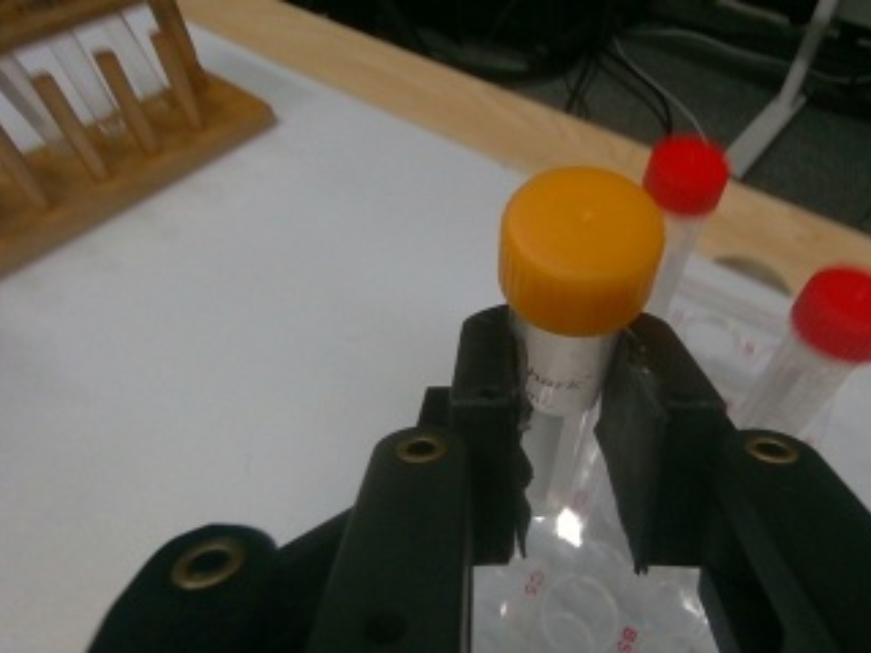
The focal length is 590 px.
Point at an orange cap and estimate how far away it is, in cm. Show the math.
Location: (581, 229)
Edges: (581, 170), (581, 336)
Size in the image = 336 - 170 = 166 px
Physical size ≈ 1.8 cm
Distance from the camera = focal length * physical size / size in the image = 590 * 1.8 / 166 = 6.4 cm
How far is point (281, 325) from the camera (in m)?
0.277
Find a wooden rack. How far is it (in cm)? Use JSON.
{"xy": [9, 213], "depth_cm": 29.5}
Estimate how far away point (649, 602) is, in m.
0.140
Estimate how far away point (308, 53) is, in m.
0.473
